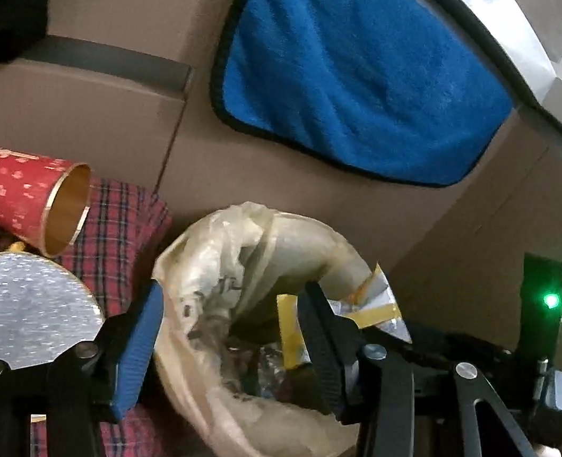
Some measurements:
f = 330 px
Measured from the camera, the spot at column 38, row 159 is 6.5 in away.
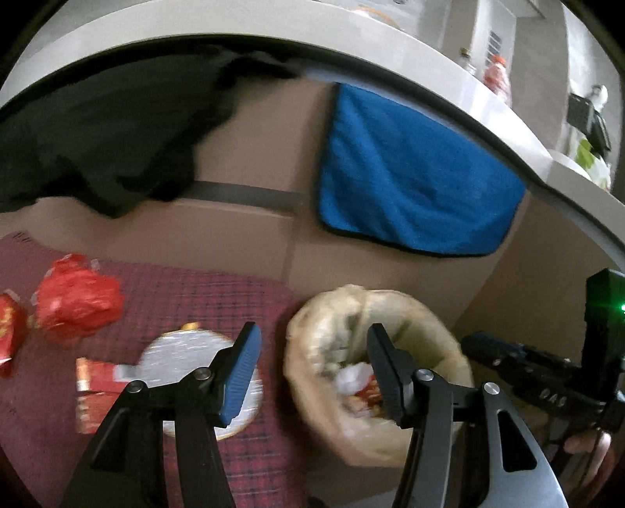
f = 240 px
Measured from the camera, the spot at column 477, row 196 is 10.7 in away.
